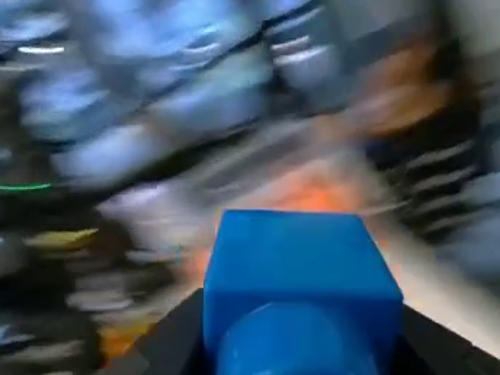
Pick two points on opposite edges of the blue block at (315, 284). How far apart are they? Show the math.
Real span ≈ 2.8 cm
Opposite edges: (206, 281), (399, 287)
Apparent span = √((399 − 206)² + (287 − 281)²) = 193 px
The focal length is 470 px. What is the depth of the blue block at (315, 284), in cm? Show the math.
Distance = focal length × real span ÷ apparent span = 470 × 2.8 ÷ 193 = 6.8 cm
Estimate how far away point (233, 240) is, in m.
0.08
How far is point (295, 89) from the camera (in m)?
0.98
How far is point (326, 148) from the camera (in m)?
0.73
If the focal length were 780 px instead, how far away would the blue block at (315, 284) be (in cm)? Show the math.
Distance = focal length × real span ÷ apparent span = 780 × 2.8 ÷ 193 = 11.3 cm
